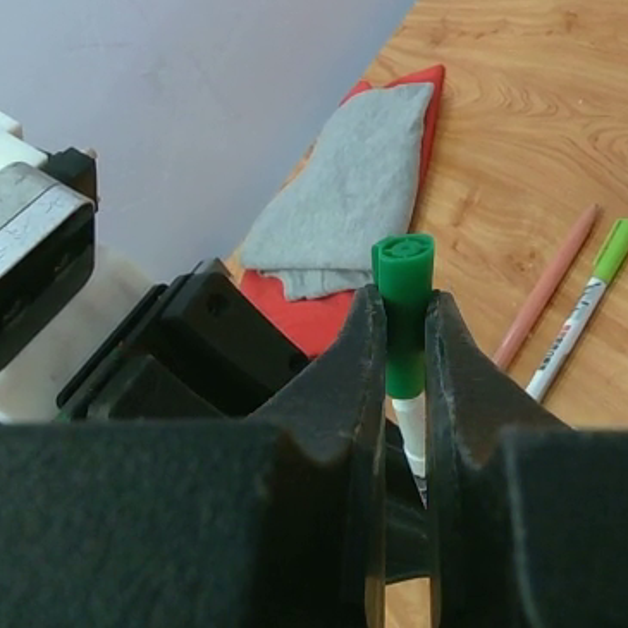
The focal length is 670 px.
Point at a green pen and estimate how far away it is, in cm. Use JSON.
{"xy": [620, 241], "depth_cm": 38.5}
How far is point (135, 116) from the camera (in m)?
0.74
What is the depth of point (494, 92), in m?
0.57
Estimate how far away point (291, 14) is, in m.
0.78
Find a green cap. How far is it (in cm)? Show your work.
Position in the image: (403, 258)
Opposite edges: (403, 236), (403, 398)
Apparent size = 398 − 236 = 162 px
Actual size ≈ 3.4 cm
Distance from the camera = focal length × actual size ÷ apparent size = 670 × 3.4 ÷ 162 = 14.1 cm
